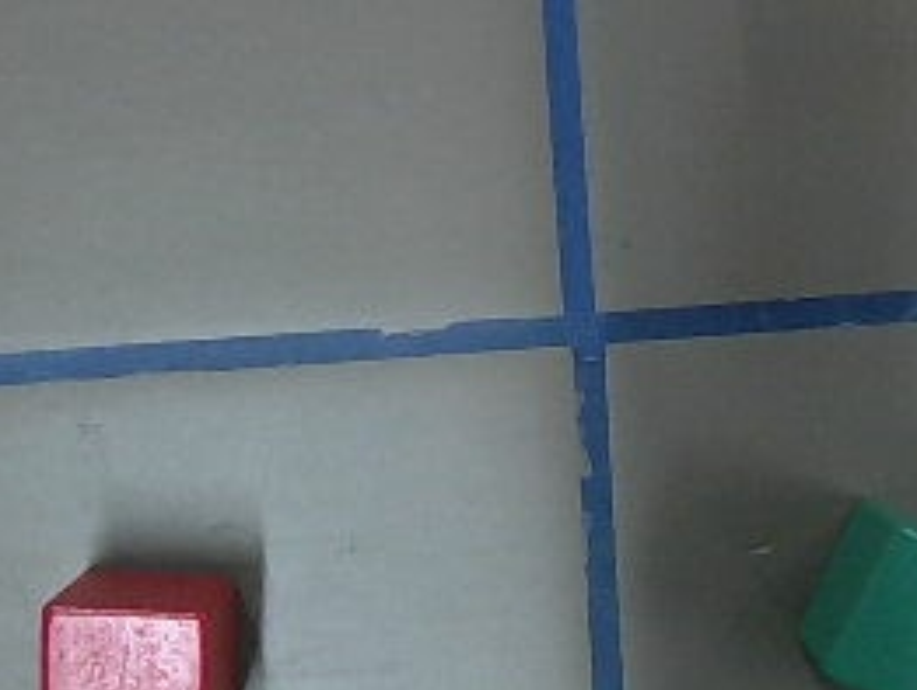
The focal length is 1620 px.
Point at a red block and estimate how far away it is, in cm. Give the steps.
Position in the image: (138, 646)
Opposite edges: (45, 666), (241, 673)
Size in the image = √((241 - 45)² + (673 - 666)²) = 196 px
Real size ≈ 6.0 cm
Depth = focal length × real size / size in the image = 1620 × 6.0 / 196 = 49.6 cm
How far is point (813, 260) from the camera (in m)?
0.499
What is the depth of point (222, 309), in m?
0.504
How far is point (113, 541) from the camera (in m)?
0.516
